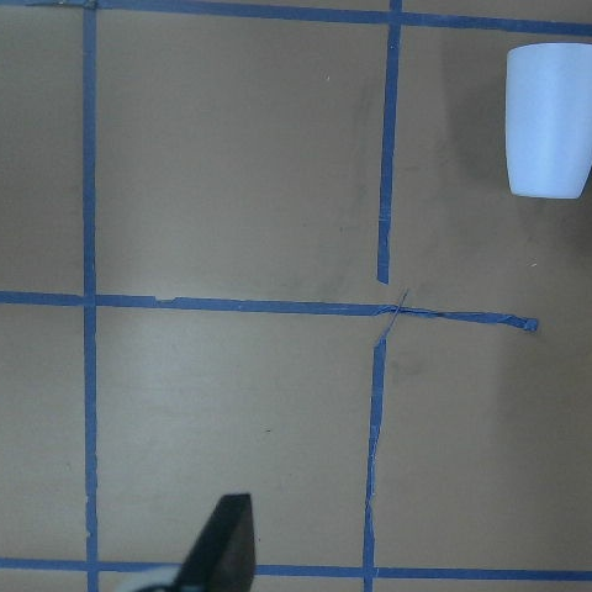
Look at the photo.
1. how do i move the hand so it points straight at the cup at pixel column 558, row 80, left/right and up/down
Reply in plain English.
Along its own axes, the gripper should go toward the cup at pixel column 558, row 80 by 0.110 m right and 0.184 m up.
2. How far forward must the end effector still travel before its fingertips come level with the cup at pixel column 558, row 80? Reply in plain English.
The forward offset of the cup at pixel column 558, row 80 from the gripper's fingertips along the gripper's axis is 0.264 m.
